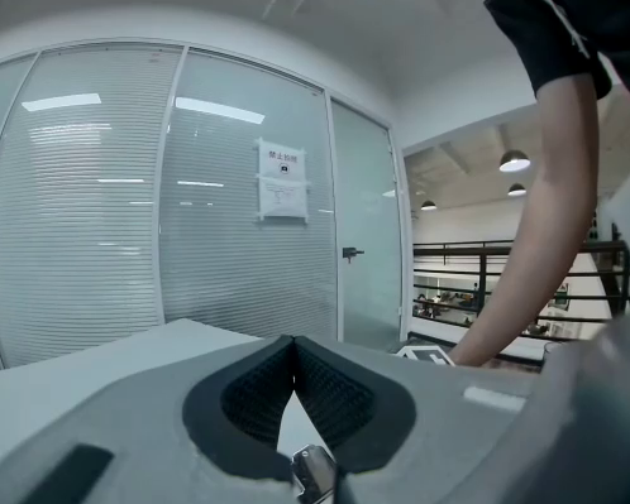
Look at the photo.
Between pixel x=453, y=171 and pixel x=316, y=240, the one that lies farther from the camera is pixel x=453, y=171.
Comparing pixel x=344, y=84 with pixel x=294, y=289, the object at greater depth is pixel x=344, y=84.
Along the camera's viewing axis, pixel x=277, y=101 is 42.8 inches out.
